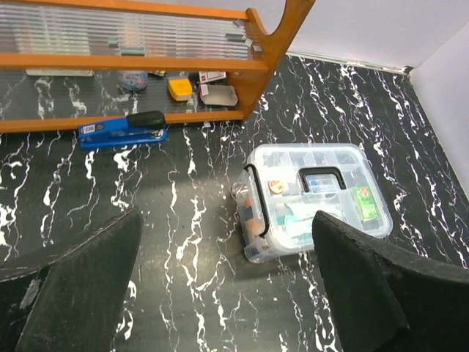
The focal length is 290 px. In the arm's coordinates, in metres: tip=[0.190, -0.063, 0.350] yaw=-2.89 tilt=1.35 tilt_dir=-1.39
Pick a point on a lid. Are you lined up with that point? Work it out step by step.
Lid: pixel (305, 179)
Going straight down, the gripper lands at: (161, 286)
Error right in the picture: about 0.188 m
Error up in the picture: about 0.148 m
Picture right, in the arm's axes = (cos(yaw), sin(yaw)) = (cos(-2.89), sin(-2.89)) = (-0.969, -0.249)
Picture up, in the arm's axes = (-sin(yaw), cos(yaw)) = (0.249, -0.969)
Move = error right * picture right + error up * picture up = 0.188 * (-0.969, -0.249) + 0.148 * (0.249, -0.969) = (-0.145, -0.190) m
New position = tip + move = (0.190, -0.063) + (-0.145, -0.190) = (0.045, -0.253) m
Distance to move = sqrt((-0.145)^2 + (-0.190)^2) = 0.239 m
Lined up (within 0.02 m)? 0.239 >= 0.02, so no
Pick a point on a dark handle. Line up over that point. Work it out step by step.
Dark handle: pixel (248, 166)
Going straight down, the gripper lands at: (161, 286)
Error right in the picture: about 0.101 m
Error up in the picture: about 0.163 m
Picture right, in the arm's axes = (cos(yaw), sin(yaw)) = (cos(-2.89), sin(-2.89)) = (-0.969, -0.249)
Picture up, in the arm's axes = (-sin(yaw), cos(yaw)) = (0.249, -0.969)
Move = error right * picture right + error up * picture up = 0.101 * (-0.969, -0.249) + 0.163 * (0.249, -0.969) = (-0.057, -0.183) m
New position = tip + move = (0.190, -0.063) + (-0.057, -0.183) = (0.133, -0.246) m
Distance to move = sqrt((-0.057)^2 + (-0.183)^2) = 0.192 m
Lined up before moving (within 0.02 m)? 0.192 >= 0.02, so no
